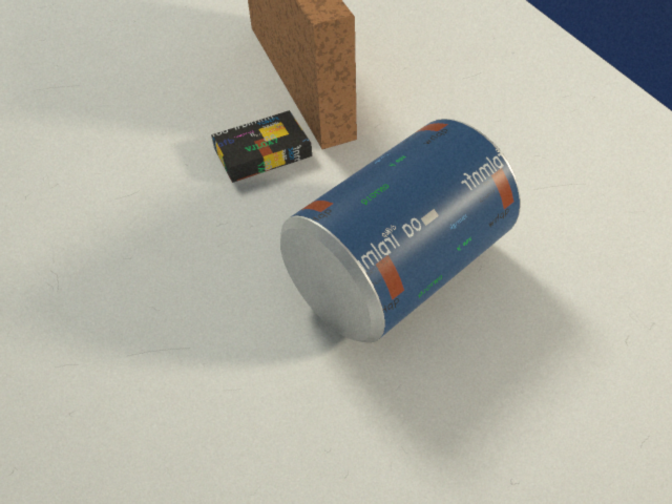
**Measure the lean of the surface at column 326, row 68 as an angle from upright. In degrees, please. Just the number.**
0

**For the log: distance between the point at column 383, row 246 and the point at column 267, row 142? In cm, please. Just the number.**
16.3

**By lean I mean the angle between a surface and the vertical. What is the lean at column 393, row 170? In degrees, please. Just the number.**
79

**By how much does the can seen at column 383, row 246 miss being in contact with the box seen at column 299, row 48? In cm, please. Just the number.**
6.1

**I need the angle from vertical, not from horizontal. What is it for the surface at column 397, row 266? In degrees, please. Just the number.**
38

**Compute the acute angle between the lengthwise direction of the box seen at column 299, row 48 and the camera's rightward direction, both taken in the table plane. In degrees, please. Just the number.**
68

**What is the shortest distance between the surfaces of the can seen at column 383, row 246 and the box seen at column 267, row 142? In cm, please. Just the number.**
7.2

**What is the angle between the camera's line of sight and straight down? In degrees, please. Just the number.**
40

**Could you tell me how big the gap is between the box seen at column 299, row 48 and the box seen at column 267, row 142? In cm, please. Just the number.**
0.8

